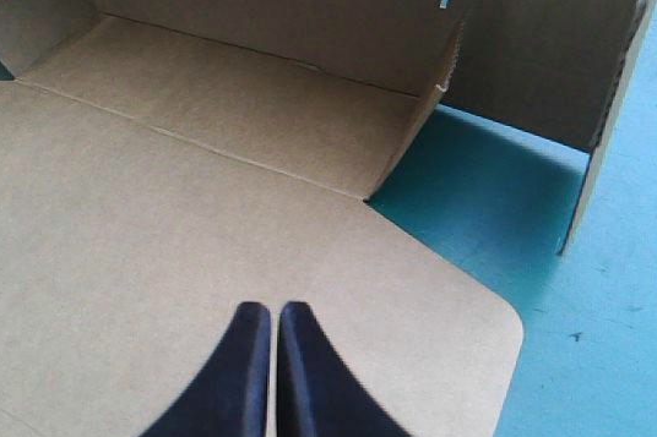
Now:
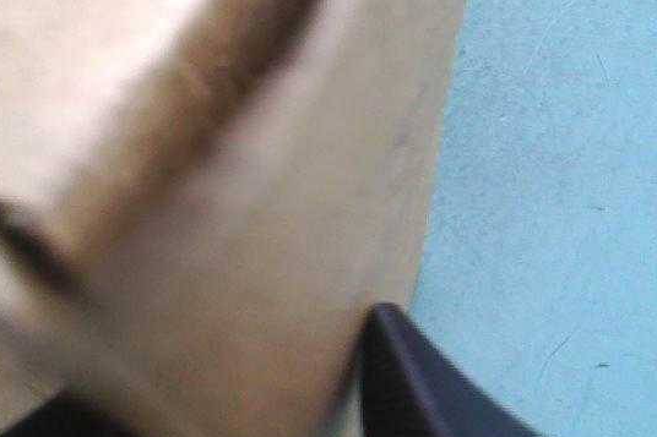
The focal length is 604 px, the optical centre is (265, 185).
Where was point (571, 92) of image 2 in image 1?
hidden
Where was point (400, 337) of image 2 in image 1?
on the gripper
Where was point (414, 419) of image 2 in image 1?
on the gripper
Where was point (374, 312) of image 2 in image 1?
on the gripper
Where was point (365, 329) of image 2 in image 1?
on the gripper
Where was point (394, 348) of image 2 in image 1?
on the gripper
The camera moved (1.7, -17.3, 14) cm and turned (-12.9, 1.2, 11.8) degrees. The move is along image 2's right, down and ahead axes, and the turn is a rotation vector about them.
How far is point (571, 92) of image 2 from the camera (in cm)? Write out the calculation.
In image 1: hidden, so can't triangulate
Depth by eye ≈ 24.6 cm
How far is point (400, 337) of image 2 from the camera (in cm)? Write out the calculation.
In image 1: it moves with the camera, so can't triangulate
Depth by eye ≈ 10.3 cm
